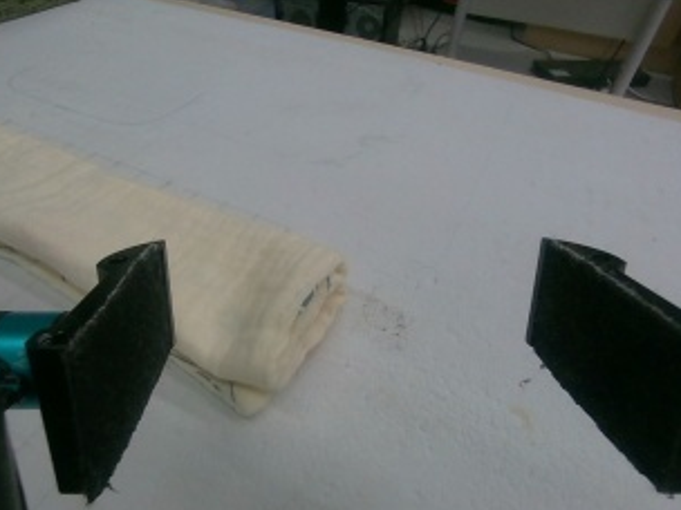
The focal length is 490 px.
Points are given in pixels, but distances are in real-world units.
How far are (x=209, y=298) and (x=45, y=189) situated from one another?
109 millimetres

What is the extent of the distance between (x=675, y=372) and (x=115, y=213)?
0.686 ft

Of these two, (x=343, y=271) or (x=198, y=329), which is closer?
(x=198, y=329)

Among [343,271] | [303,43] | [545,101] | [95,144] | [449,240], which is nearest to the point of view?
[343,271]

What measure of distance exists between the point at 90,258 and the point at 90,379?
5.57 inches

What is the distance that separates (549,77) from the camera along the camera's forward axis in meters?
2.086

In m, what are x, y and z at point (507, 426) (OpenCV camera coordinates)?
(0.059, 0.061, 0.179)

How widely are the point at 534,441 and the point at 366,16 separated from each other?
5.734 feet

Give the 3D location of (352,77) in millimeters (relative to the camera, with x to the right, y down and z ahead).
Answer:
(9, -145, 396)

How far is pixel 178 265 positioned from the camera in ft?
0.645

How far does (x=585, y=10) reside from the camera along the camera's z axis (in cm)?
166.9

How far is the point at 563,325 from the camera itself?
9.4 cm

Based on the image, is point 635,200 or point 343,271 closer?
point 343,271

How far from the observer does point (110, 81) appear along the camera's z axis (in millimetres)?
359

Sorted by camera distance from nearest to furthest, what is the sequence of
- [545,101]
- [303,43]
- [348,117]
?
[348,117], [545,101], [303,43]

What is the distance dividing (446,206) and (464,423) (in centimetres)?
13.1

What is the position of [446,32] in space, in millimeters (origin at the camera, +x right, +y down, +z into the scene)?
(525, -1112, 2458)

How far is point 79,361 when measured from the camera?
2.47 inches

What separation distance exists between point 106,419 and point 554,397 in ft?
0.554

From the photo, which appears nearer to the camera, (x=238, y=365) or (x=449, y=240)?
(x=238, y=365)

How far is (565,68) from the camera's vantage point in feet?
7.009

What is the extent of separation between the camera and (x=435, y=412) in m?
0.180

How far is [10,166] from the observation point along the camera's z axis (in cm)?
23.7
